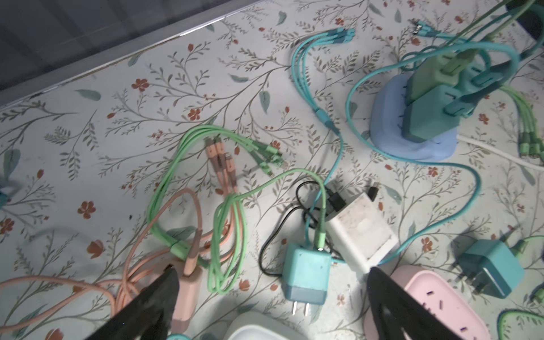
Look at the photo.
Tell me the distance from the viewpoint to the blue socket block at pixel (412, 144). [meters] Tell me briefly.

0.23 m or so.

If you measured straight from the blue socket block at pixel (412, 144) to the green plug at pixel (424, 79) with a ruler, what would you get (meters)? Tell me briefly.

Around 0.07 m.

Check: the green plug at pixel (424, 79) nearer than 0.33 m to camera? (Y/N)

Y

